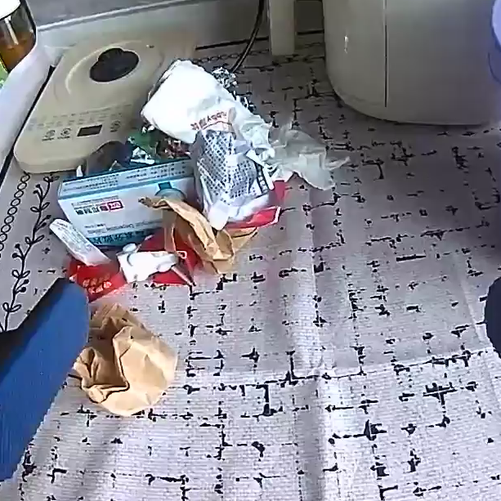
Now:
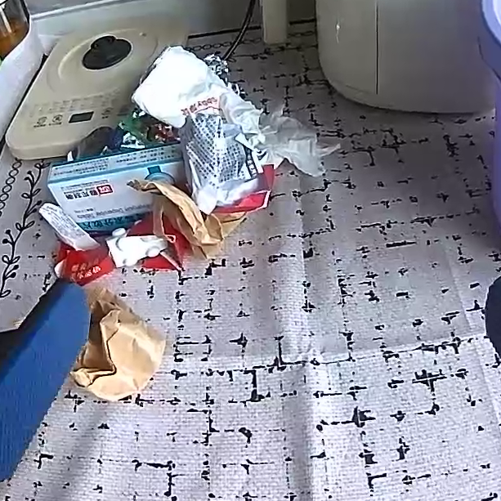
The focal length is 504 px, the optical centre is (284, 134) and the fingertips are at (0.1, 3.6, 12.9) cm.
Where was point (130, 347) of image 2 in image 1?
[143, 363]
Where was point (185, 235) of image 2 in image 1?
[196, 251]
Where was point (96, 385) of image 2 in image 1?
[109, 401]
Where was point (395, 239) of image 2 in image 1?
[406, 253]
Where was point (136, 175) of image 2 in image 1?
[147, 191]
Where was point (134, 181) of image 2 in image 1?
[145, 198]
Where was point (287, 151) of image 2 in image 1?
[296, 165]
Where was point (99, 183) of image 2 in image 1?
[110, 198]
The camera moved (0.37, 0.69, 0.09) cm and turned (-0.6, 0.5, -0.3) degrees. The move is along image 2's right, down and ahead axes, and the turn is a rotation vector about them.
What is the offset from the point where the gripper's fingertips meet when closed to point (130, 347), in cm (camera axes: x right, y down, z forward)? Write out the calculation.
Same point in image 1: (143, 363)
Lens distortion: too large to triangulate
Estimated depth ≈ 26.8 cm
Right of the camera ≈ -9.0 cm
Down from the camera ≈ 12.6 cm
Offset = (right, down, depth) - fingertips = (-9.0, 12.6, 26.8) - (0.1, 3.6, 12.9) = (-9.1, 9.0, 13.9) cm
Is that point where the fingertips would close? no
